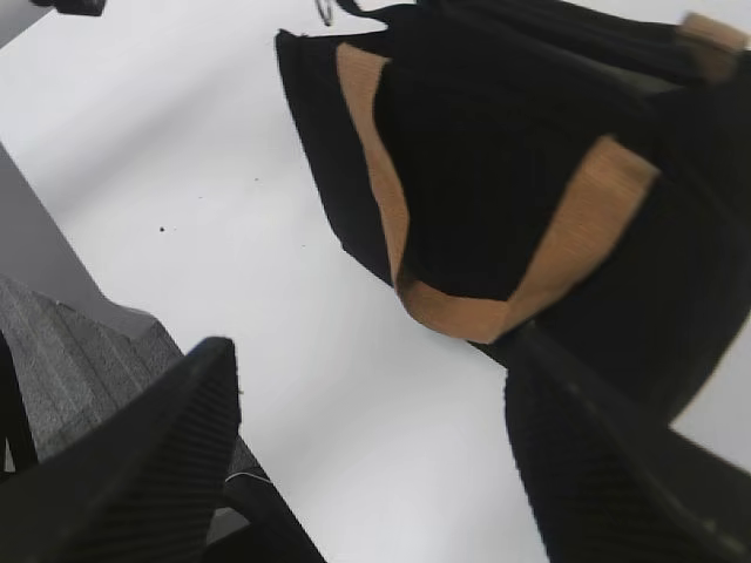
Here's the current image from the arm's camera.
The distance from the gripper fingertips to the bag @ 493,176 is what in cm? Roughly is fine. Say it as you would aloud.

eighteen centimetres

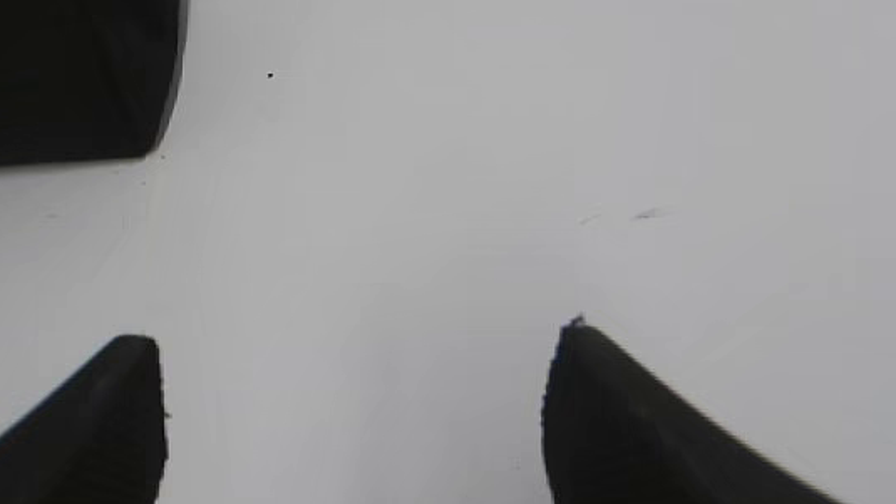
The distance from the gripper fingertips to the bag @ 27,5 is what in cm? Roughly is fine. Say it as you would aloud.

thirty-three centimetres

